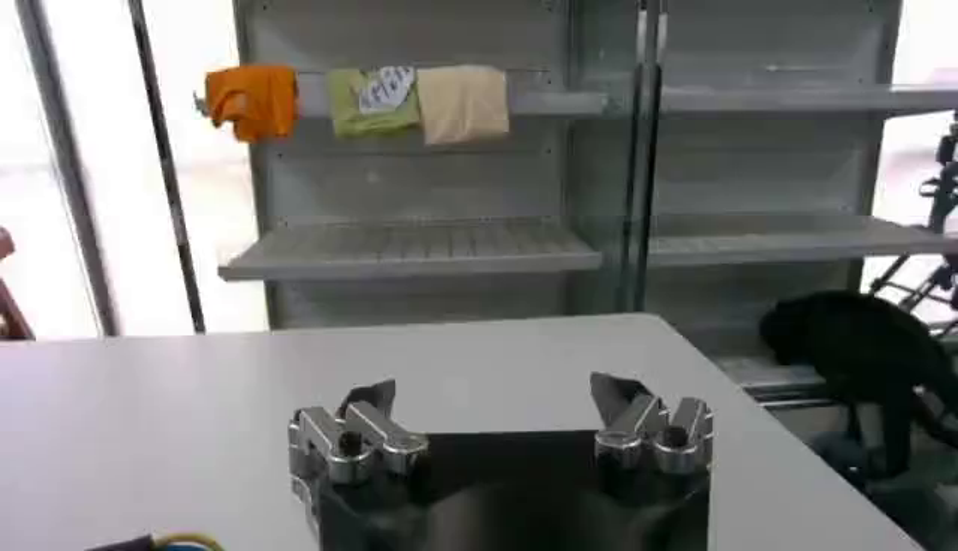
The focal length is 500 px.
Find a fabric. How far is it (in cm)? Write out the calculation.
Location: (250, 90)
Opposite edges: (209, 107), (295, 99)
Span in pixels = sqrt((295 - 209)^2 + (107 - 99)^2) = 86 px
Actual span ≈ 18.2 cm
Distance = focal length * actual span / span in pixels = 500 * 18.2 / 86 = 105.8 cm
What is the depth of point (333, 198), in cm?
148.1
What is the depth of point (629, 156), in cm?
103.9
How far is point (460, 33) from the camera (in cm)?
140.0
